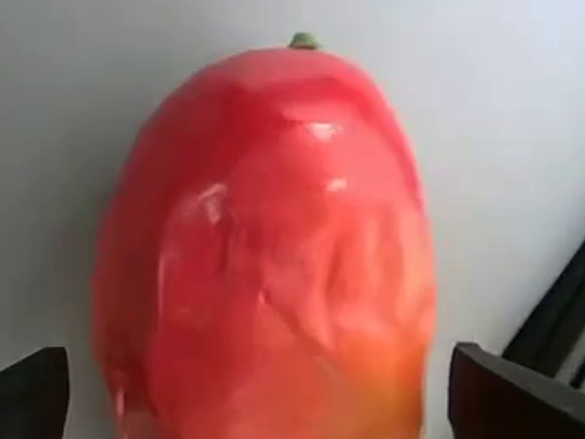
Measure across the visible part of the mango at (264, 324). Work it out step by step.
Physical size ≈ 5.8 cm
Endpoints: (92, 324), (433, 324)
Size in the image = 433 - 92 = 341 px
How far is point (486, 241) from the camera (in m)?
0.161
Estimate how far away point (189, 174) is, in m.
0.084
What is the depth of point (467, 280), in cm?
16.1
